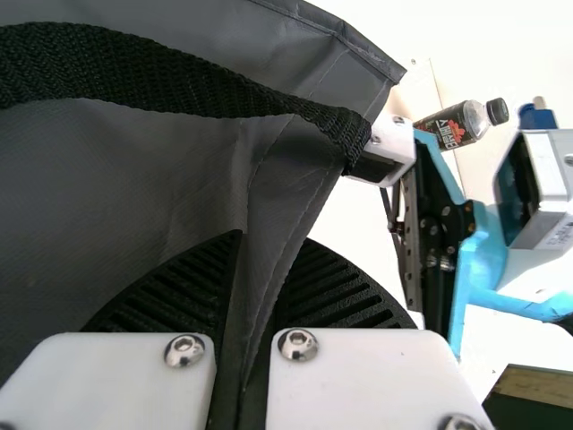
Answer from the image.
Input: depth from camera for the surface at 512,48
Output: It's about 25.2 inches away.
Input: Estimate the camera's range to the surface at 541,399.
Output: The camera is 77.8 inches from the surface at 541,399.
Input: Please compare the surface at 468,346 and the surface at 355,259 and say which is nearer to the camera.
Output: The surface at 355,259, it seems.
